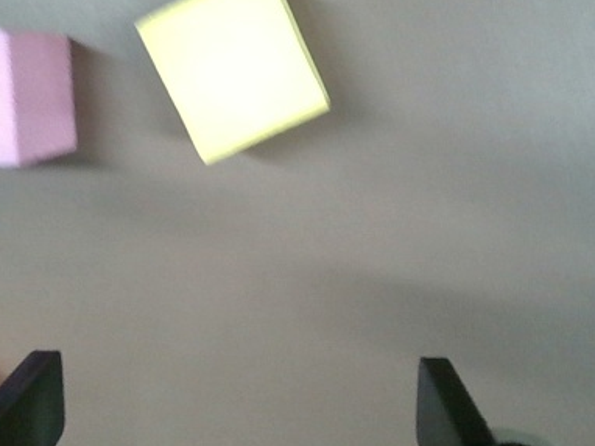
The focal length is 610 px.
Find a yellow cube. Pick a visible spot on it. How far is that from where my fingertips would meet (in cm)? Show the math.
Where the fingertips would meet: at (241, 388), depth ≈ 16.4 cm
Yellow cube: at (228, 50), depth ≈ 25.1 cm
Forward = object depth - fingertip depth = 25.1 - 16.4 = 8.7 cm
Right of the fingertips ≈ -1.1 cm
Down from the fingertips ≈ -10.7 cm
Distance = √(forward² + right² + down²) = √(8.7² + (-1.1)² + (-10.7)²) = 13.8 cm
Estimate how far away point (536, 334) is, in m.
0.320
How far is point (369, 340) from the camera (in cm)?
32.9
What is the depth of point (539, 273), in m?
0.315
